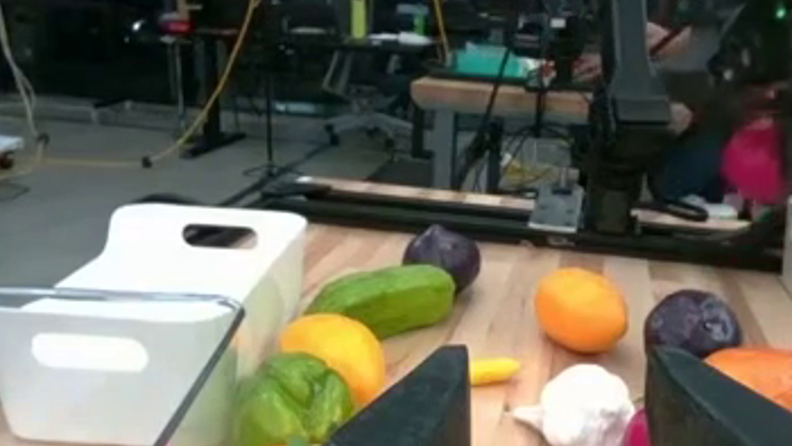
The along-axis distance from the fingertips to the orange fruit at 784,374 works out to 273 mm.
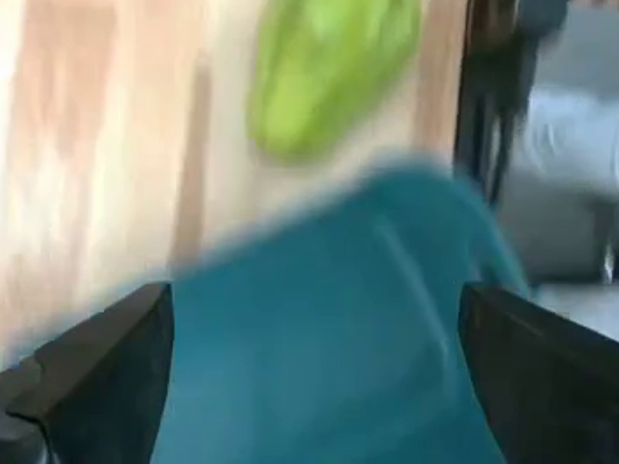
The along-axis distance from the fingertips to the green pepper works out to 163 mm.
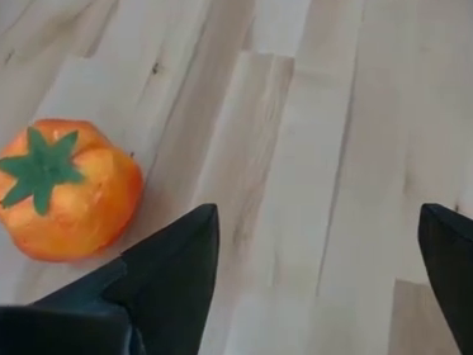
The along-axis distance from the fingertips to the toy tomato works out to 92 mm.
